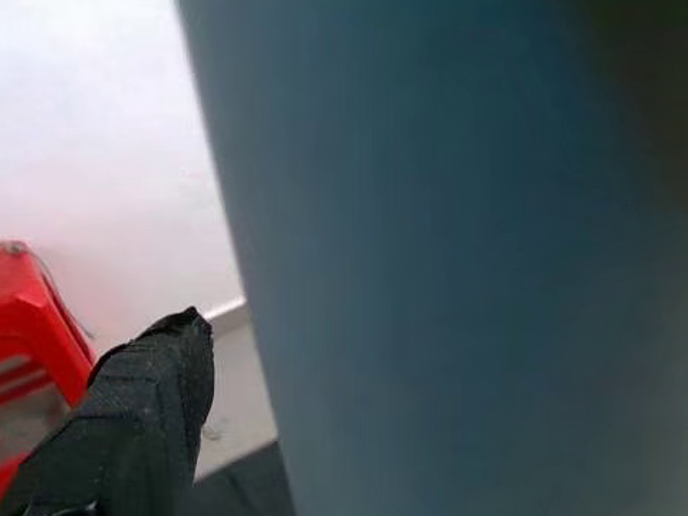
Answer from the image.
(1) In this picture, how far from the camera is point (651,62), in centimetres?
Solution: 4.7
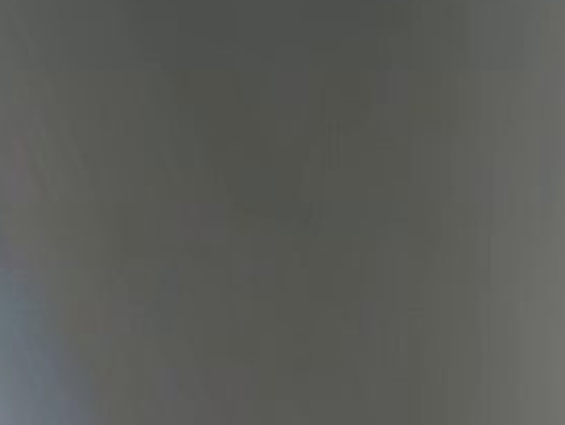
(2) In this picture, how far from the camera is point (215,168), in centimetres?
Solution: 4.0
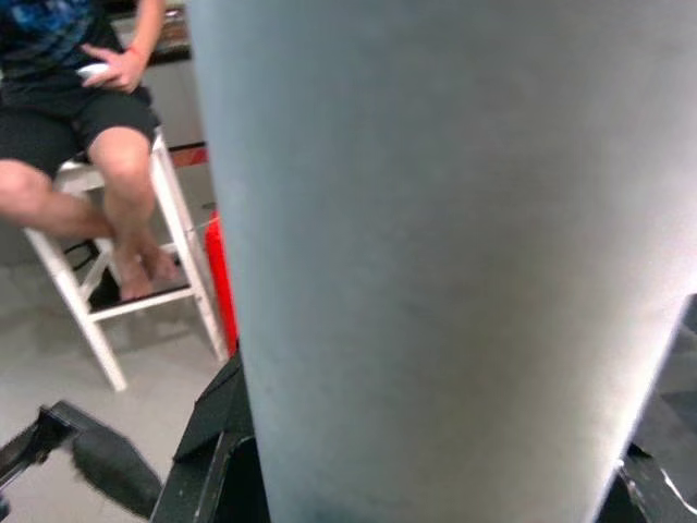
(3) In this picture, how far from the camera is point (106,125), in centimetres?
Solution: 101.9
